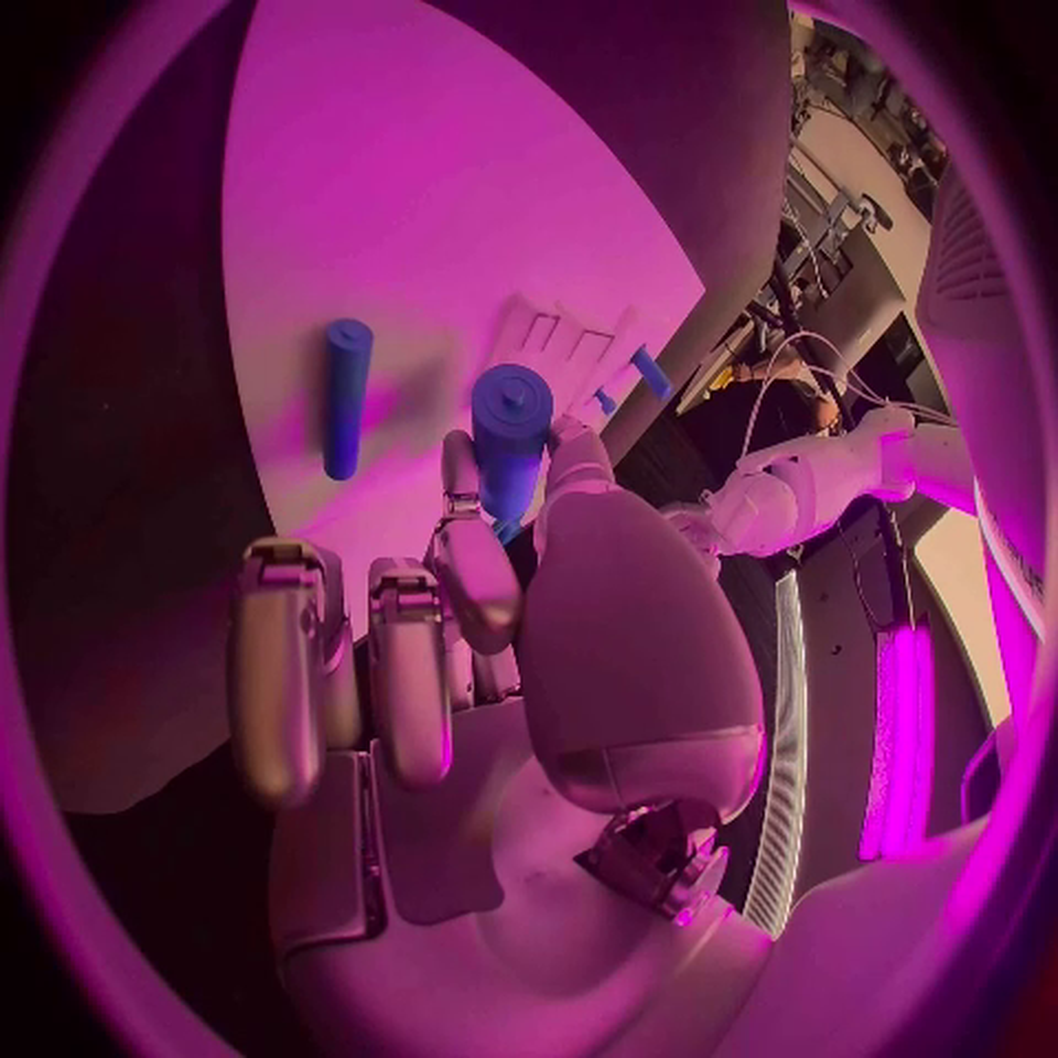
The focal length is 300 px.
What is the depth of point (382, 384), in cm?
10.4
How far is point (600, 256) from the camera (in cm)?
12.6
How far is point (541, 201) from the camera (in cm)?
8.5
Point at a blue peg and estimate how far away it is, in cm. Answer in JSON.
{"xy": [344, 393], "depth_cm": 7.8}
